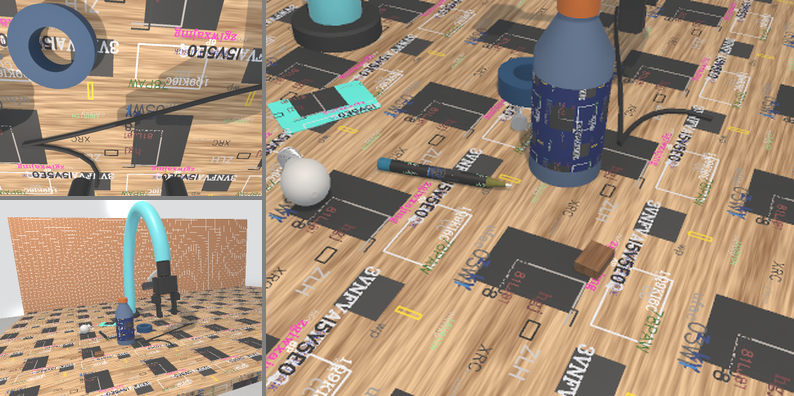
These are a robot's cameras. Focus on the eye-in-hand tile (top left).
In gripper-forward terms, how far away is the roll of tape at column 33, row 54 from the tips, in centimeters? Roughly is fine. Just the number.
5

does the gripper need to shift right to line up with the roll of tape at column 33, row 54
no

